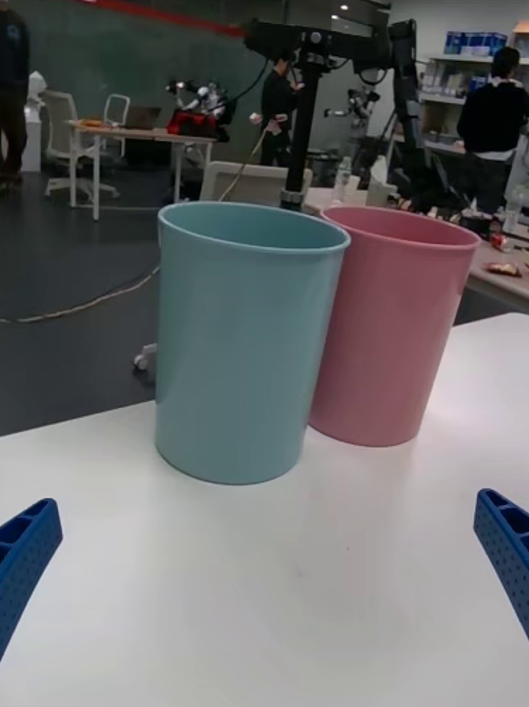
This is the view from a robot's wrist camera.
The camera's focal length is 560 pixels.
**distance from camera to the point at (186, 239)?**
41.7 centimetres

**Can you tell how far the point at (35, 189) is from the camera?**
612.3 centimetres

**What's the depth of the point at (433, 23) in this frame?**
741.2 centimetres

